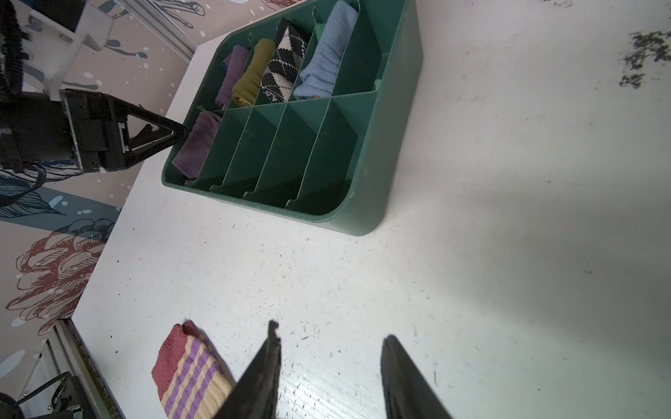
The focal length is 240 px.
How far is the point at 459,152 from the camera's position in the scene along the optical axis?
22.8 centimetres

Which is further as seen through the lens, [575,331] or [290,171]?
[290,171]

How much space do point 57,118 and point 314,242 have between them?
0.260 metres

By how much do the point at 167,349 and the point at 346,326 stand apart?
0.263 m

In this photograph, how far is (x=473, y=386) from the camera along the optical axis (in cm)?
17.4

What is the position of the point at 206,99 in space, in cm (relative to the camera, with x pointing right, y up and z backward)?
(-19.6, 15.6, -36.3)

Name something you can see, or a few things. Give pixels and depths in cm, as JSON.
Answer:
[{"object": "purple sock", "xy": [197, 144], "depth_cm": 33.2}]

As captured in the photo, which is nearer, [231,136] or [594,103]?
[594,103]

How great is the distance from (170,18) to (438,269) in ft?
2.796

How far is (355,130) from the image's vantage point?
27.0cm

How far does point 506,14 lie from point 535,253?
0.227 meters

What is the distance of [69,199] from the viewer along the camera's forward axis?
55.3 centimetres

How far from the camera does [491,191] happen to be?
0.206 meters

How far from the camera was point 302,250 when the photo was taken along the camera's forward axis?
28.1 cm

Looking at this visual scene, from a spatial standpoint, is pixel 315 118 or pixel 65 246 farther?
pixel 65 246

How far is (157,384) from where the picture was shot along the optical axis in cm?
31.7

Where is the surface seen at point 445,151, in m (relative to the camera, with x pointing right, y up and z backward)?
(0.104, 0.052, -0.235)

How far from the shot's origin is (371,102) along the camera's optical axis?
0.221m
